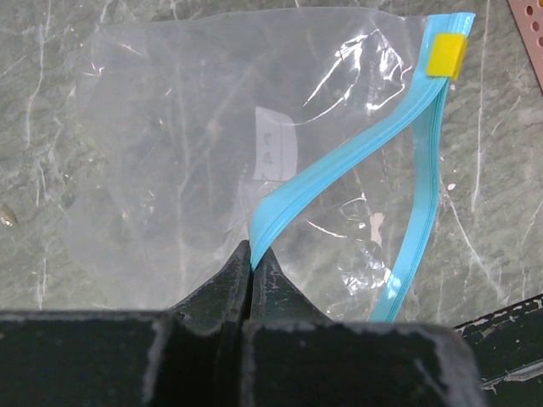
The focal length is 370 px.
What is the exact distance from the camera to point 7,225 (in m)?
0.34

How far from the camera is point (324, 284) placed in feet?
1.16

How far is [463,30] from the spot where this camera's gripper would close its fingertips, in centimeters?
10.9

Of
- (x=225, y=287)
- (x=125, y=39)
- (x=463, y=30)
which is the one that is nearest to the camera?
(x=225, y=287)

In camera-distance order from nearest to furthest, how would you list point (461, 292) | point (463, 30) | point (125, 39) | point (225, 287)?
point (225, 287) → point (463, 30) → point (125, 39) → point (461, 292)

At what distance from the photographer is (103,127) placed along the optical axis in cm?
33.7

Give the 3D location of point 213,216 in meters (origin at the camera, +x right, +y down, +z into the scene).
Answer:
(-0.054, 0.012, 0.345)

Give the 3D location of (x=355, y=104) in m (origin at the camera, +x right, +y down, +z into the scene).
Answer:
(0.080, -0.093, 0.345)

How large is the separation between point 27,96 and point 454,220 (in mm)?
418

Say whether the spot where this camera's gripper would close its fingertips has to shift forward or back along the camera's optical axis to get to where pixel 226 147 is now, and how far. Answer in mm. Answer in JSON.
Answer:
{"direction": "forward", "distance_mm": 193}

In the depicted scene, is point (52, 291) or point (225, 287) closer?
point (225, 287)

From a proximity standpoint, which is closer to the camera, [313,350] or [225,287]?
[313,350]

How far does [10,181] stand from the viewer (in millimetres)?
336

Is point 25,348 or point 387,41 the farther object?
point 387,41

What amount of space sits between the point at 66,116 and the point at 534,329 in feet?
1.63

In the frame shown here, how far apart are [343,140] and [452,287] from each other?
7.10 inches

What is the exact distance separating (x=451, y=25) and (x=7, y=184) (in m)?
0.37

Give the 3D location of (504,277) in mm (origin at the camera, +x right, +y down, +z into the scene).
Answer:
(231, 74, 359)

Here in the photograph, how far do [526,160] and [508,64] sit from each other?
94mm

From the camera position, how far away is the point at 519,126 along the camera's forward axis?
1.155ft

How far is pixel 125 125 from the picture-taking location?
0.34 m

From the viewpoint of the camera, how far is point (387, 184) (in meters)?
0.35

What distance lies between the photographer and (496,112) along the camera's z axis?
1.151 ft

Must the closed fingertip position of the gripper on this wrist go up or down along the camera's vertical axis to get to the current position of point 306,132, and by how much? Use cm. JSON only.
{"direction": "up", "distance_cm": 8.5}

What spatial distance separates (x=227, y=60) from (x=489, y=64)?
9.82 inches

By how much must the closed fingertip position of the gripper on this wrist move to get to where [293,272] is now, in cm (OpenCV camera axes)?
(2.7, 4.8, 20.1)

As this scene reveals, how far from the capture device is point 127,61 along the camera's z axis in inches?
13.18
